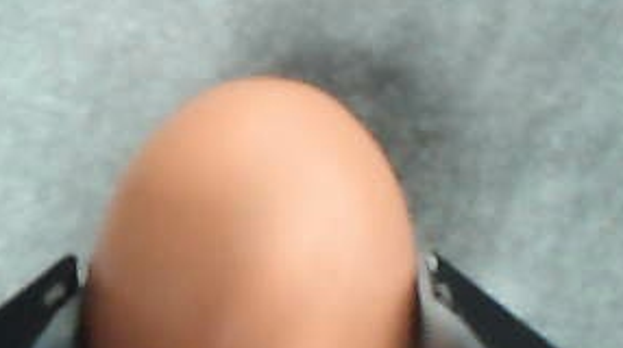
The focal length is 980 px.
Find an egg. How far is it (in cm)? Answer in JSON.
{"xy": [249, 296], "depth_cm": 10.7}
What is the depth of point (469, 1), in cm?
15.0
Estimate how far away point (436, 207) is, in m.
0.149
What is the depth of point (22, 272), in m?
0.154
